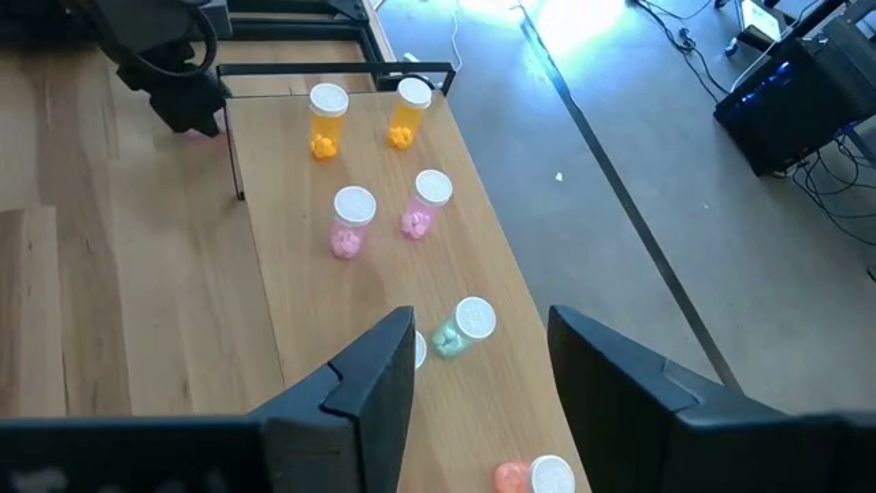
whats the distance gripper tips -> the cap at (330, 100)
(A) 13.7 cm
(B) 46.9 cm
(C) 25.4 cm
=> (C) 25.4 cm
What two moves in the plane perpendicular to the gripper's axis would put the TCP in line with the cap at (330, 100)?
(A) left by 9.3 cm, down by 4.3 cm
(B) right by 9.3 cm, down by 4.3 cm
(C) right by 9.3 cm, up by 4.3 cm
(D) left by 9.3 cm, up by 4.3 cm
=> (D) left by 9.3 cm, up by 4.3 cm
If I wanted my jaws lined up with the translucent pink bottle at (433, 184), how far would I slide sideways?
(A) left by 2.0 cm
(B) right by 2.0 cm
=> (A) left by 2.0 cm
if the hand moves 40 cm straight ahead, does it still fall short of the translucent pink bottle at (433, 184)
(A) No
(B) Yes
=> (A) No
